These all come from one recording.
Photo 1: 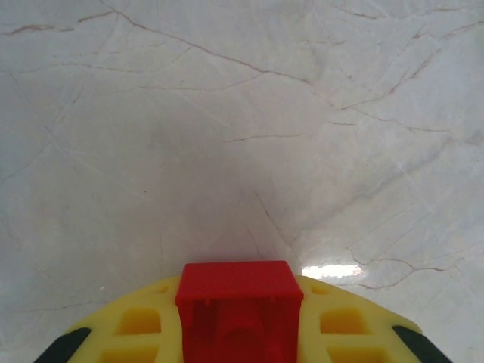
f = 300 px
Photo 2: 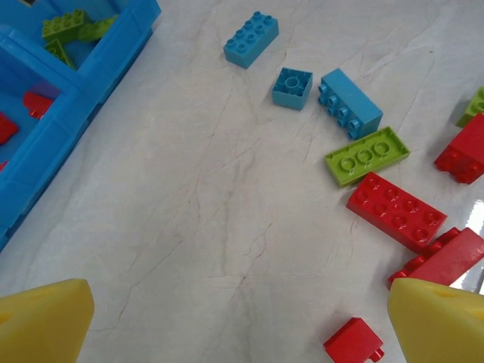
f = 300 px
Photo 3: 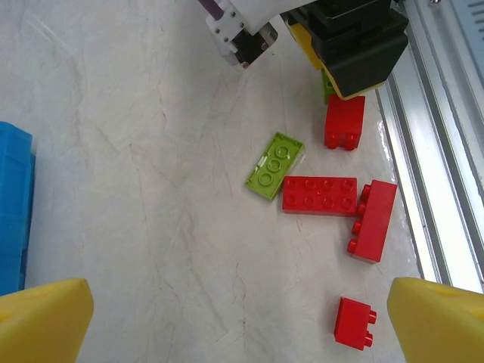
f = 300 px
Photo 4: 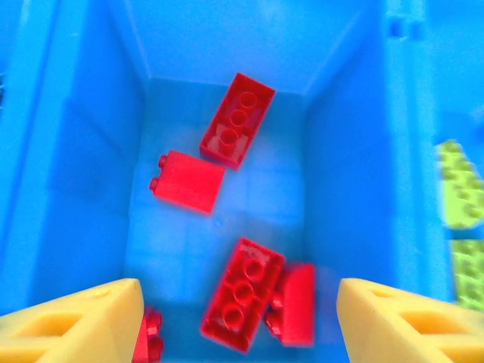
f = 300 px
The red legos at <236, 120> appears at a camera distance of 21.9 centimeters.
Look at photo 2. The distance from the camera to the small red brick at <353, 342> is 18.7 centimeters.
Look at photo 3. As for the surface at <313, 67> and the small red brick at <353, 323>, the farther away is the surface at <313, 67>.
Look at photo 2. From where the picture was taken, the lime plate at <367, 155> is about 26.0 centimeters away.
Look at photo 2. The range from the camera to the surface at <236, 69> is 34.1 centimeters.
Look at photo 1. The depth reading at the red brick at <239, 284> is 7.9 centimeters.
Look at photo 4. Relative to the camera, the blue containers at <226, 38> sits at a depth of 18.2 centimeters.
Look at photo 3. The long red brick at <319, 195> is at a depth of 26.2 centimeters.
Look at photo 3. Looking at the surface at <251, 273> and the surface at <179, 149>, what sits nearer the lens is the surface at <251, 273>.
